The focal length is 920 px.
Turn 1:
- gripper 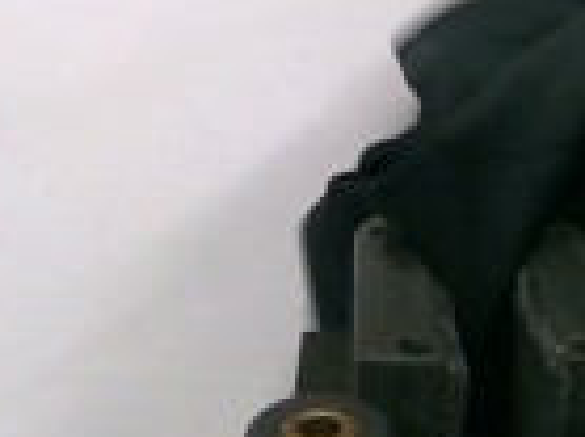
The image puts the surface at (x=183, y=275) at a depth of 0.196 m.
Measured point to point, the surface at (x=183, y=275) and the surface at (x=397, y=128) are 0.062 m apart.
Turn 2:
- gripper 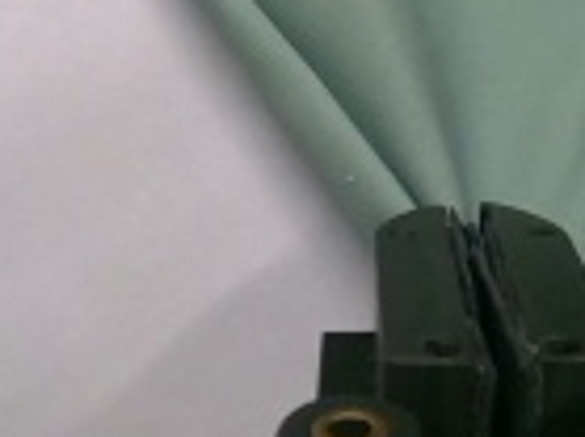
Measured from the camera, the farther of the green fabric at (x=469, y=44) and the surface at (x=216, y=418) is the green fabric at (x=469, y=44).
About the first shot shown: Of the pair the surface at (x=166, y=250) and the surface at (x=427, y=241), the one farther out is the surface at (x=166, y=250).
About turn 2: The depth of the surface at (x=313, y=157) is 0.121 m.
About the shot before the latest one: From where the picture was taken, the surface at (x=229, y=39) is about 0.239 m away.
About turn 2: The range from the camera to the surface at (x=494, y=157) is 0.123 m.
